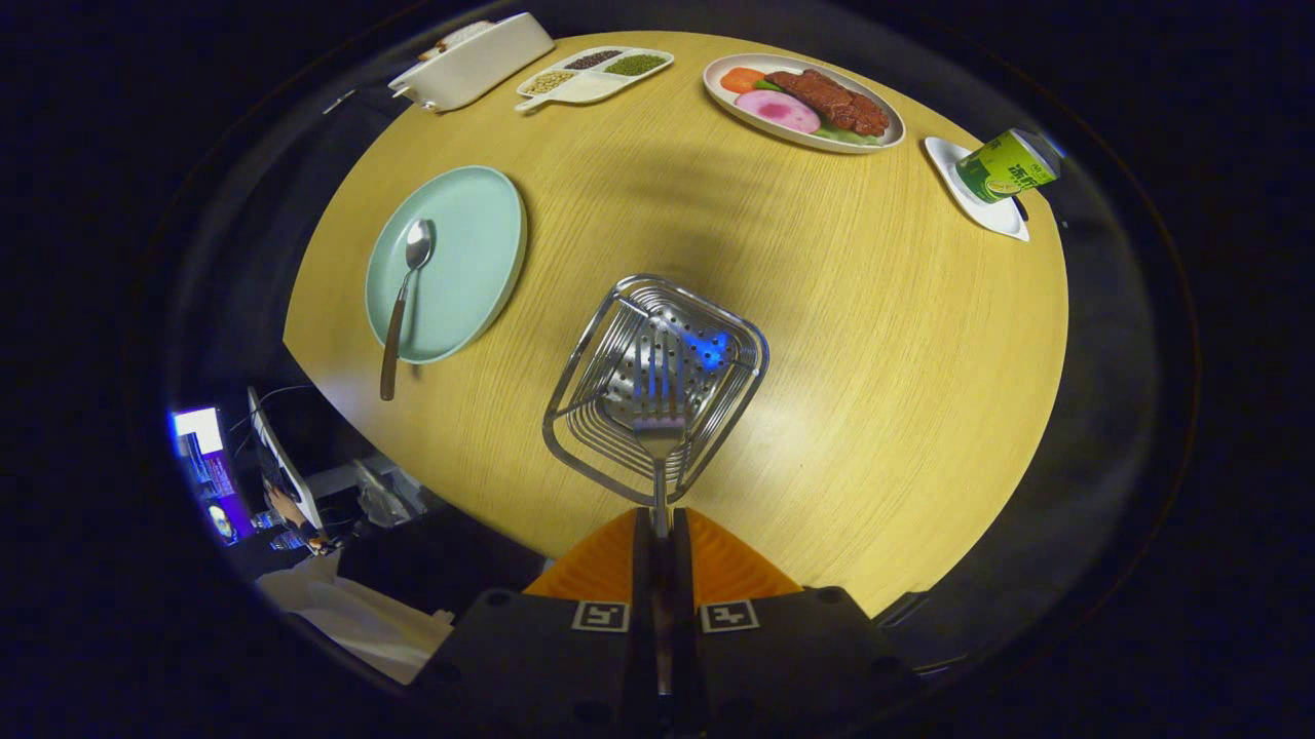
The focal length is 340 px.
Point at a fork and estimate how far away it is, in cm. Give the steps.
Location: (660, 429)
Edges: (635, 437), (685, 434)
Size in pixels = √((685 - 635)² + (437 - 434)²) = 50 px
Physical size ≈ 2.3 cm
Depth = focal length × physical size / size in pixels = 340 × 2.3 / 50 = 15.6 cm
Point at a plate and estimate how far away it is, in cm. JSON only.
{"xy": [473, 206], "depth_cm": 22.7}
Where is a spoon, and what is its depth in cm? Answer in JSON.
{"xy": [422, 227], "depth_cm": 23.2}
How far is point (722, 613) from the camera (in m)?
0.064
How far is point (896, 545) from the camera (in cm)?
23.0
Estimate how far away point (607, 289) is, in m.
0.234
